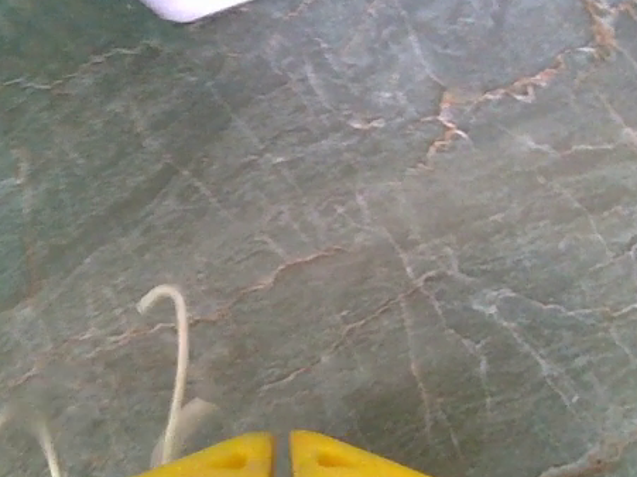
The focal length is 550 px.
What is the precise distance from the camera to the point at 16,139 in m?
0.14

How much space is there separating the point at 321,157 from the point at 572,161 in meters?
0.05

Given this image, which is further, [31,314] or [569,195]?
[31,314]

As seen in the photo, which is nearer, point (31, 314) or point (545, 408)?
point (545, 408)

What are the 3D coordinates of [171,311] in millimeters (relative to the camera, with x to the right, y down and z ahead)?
(-34, 17, 124)

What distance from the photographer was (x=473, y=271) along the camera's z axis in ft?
0.35

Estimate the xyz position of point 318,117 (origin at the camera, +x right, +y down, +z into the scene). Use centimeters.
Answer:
(0.0, -2.6, 11.8)

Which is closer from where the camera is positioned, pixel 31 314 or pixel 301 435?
pixel 301 435

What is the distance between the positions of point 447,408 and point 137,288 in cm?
7.3

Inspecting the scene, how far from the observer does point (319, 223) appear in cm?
11.6

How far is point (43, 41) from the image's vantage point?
14.4cm

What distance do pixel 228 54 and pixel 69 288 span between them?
0.07m

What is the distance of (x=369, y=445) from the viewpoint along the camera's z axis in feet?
0.35

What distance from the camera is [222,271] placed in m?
0.12

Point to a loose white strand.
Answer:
[181, 356]

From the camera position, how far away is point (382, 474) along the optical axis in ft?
0.24

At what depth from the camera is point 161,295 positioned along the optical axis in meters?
0.12

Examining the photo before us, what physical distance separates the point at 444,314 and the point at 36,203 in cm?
10.5
